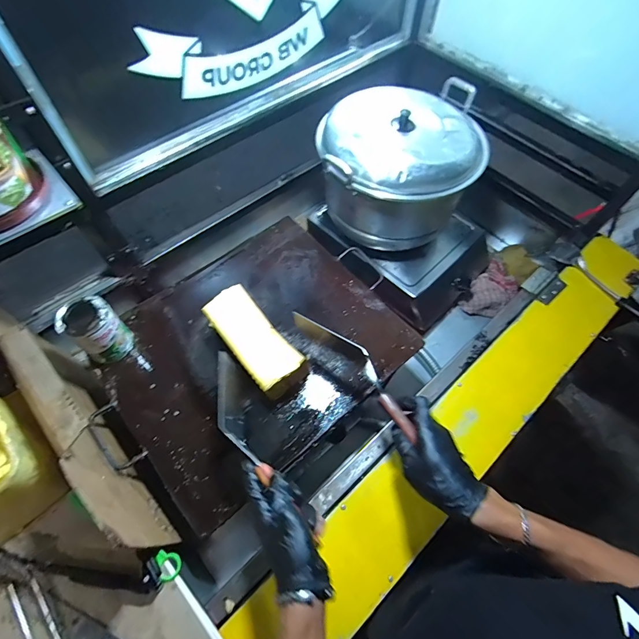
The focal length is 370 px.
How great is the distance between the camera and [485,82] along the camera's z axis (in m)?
0.805

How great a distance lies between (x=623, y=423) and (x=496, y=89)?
5.064 ft

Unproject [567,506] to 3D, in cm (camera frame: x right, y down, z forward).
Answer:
(100.4, 75.6, 149.8)

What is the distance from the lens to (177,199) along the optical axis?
210.9 cm

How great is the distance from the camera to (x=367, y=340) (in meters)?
0.683

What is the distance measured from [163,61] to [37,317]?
1.599 ft

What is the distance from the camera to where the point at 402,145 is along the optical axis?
67.6 cm

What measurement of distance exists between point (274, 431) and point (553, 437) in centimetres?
150.1

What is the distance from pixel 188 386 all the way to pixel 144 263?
10.98 inches

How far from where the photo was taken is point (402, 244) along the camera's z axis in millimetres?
770

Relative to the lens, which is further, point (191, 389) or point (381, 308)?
point (381, 308)

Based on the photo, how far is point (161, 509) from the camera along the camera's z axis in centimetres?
58.1

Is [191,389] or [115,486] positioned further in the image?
[191,389]

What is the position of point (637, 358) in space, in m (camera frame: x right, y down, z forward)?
(1.387, 0.170, 1.614)

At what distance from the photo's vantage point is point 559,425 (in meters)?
1.606

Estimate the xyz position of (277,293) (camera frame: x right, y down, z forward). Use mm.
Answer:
(-83, -51, 727)

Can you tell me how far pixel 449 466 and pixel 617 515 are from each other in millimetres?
1616

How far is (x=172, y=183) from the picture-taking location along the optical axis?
2.065 m

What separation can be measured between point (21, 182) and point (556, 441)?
1912mm

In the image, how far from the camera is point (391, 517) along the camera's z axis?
1.767 ft

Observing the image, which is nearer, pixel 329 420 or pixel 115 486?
pixel 115 486

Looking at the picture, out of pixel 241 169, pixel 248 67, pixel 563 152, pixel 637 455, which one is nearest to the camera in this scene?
pixel 248 67

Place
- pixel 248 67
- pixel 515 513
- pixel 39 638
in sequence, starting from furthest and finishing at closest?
pixel 248 67, pixel 39 638, pixel 515 513
